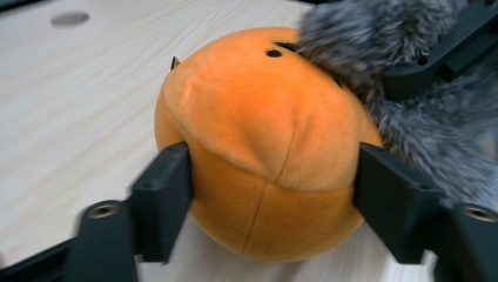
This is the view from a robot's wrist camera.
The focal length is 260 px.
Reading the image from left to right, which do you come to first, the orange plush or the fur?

the orange plush

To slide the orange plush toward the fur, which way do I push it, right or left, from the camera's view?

right

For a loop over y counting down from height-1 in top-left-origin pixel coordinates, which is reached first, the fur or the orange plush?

the orange plush

